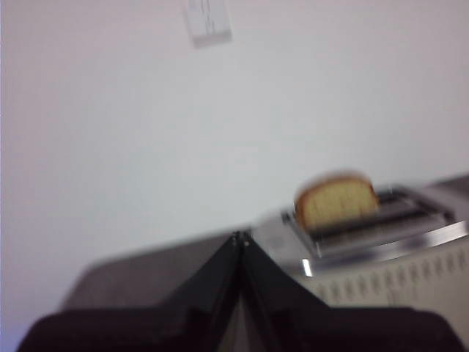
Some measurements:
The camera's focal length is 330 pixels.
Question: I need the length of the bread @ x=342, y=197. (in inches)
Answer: 3.9 in

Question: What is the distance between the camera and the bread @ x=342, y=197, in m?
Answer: 0.414 m

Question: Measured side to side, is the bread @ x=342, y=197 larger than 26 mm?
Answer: Yep

